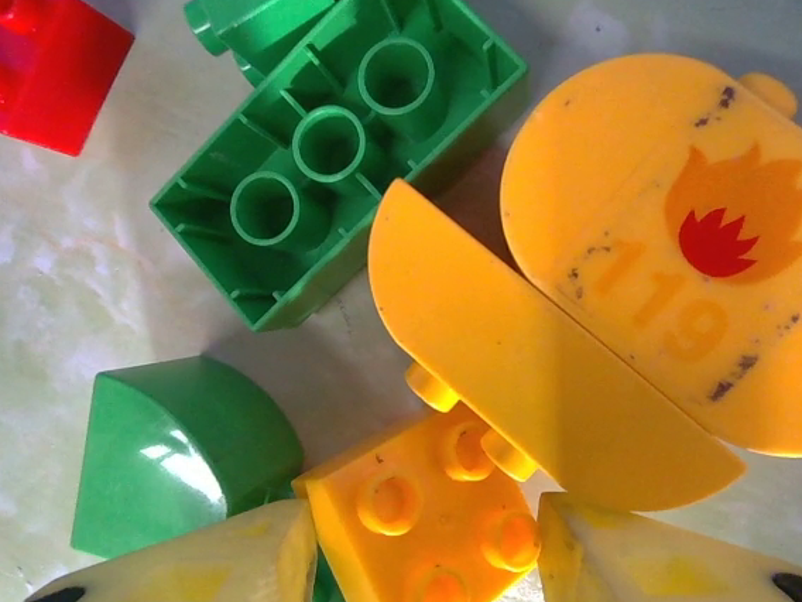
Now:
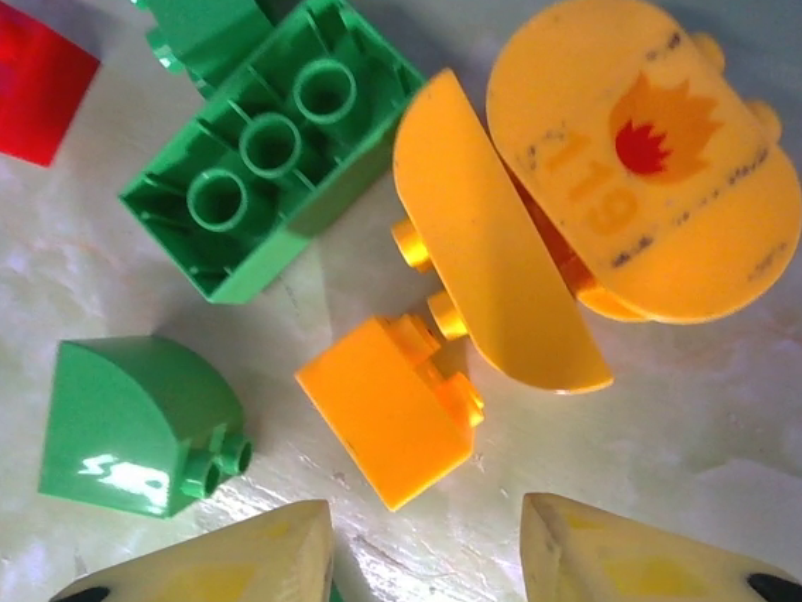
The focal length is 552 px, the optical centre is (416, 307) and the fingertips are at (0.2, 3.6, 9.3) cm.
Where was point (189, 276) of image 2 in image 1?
[230, 301]
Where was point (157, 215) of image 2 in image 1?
[194, 225]
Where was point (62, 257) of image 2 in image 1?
[91, 258]
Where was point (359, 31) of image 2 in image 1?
[437, 2]
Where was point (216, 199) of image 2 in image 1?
[264, 207]
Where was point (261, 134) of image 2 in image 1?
[317, 130]
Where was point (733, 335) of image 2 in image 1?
out of view
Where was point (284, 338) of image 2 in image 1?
[346, 361]
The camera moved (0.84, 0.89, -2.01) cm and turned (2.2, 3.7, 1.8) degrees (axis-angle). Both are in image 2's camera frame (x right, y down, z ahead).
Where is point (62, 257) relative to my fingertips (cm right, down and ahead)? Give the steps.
Match in image 1: (91, 258)
Lens distortion: small
With the camera's turn undone = (91, 258) rotated by (-2.2, -3.7, -1.8) degrees = (41, 289)
Disparity in y = 289 − 257 = 32 px
Pixels from centre = 289 − 307 = -18 px
Depth = (focal length × move down − pixels from centre × move ahead) / disparity = (552 × 0.89 − (-18) × (-2.01)) / 32 = (491.28 − 36.18) / 32 = 455.1 / 32 = 14.2 cm
Right of the camera = (x − centre x) × depth / focal length = (62 − 416) × 14.2 / 552 = -9.1 cm
Down from the camera = (y − centre y) × depth / focal length = (257 − 307) × 14.2 / 552 = -1.3 cm
From the fingertips = (right, down, depth) − fingertips = (-9.1, -1.3, 14.2) − (0.2, 3.6, 9.3) = (-9.3, -4.9, 4.9) cm
Between the fingers? no
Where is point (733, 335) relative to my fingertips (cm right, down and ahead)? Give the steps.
Match in image 1: out of view, so can't triangulate
Estimated depth ≈ 12.4 cm
Right of the camera = (x − centre x) × depth / focal length = (733 − 416) × 12.4 / 552 = 7.1 cm
Down from the camera = (y − centre y) × depth / focal length = (335 − 307) × 12.4 / 552 = 0.6 cm
From the fingertips = (right, down, depth) − fingertips = (7.1, 0.6, 12.4) − (0.2, 3.6, 9.3) = (6.9, -3.0, 3.1) cm
Between the fingers? no
